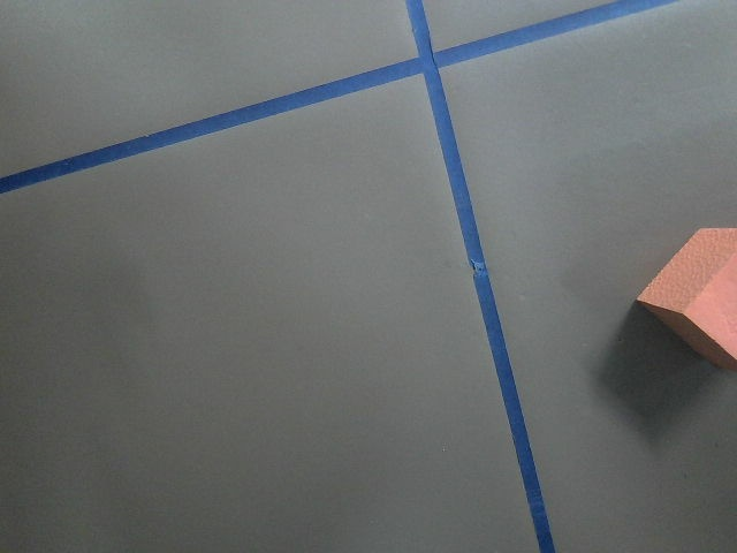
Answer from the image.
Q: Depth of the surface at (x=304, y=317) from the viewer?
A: 359 mm
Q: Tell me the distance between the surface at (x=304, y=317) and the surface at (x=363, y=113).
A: 139 mm
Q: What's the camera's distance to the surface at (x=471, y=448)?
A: 360 mm
